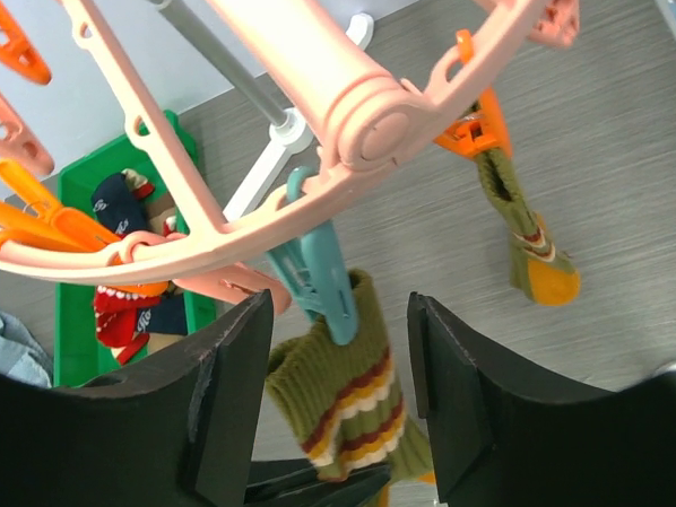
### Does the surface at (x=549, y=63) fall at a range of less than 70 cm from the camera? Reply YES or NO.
YES

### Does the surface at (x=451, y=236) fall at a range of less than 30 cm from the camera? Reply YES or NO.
NO

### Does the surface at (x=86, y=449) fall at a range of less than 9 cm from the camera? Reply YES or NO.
YES

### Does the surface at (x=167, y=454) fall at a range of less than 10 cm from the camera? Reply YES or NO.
YES

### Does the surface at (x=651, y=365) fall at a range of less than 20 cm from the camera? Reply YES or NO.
NO

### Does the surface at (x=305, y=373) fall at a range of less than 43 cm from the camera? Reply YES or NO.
YES

